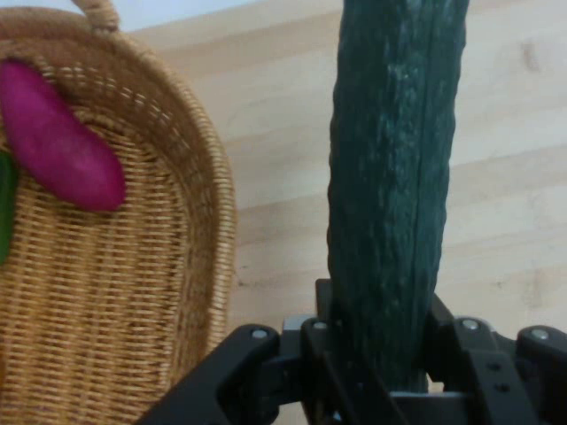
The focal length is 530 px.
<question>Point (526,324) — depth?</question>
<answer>329mm</answer>
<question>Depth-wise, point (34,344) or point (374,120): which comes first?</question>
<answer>Point (374,120)</answer>
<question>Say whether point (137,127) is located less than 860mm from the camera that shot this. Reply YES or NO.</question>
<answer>YES</answer>
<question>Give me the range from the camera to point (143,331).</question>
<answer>348mm</answer>
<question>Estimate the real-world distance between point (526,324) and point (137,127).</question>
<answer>278mm</answer>
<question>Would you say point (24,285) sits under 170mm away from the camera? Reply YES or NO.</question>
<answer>NO</answer>
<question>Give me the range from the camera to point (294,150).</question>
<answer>356mm</answer>
